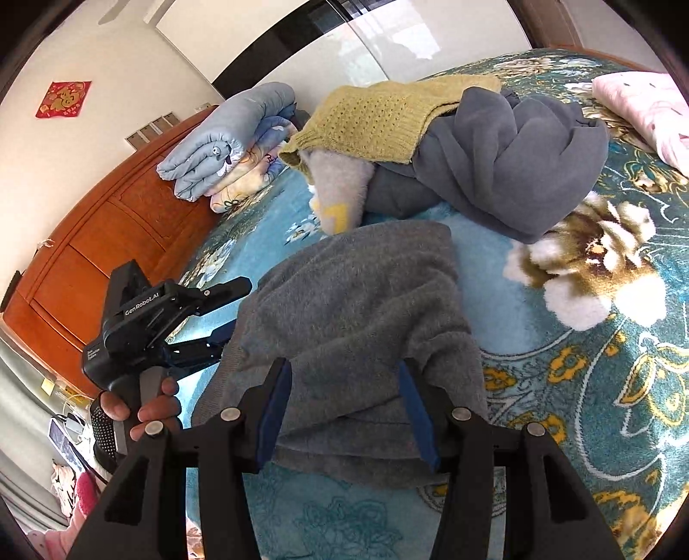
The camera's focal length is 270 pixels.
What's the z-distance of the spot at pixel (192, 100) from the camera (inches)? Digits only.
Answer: 49.7
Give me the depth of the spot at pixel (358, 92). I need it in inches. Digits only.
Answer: 10.3
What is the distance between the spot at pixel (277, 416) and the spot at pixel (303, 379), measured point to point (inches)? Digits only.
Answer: 2.8
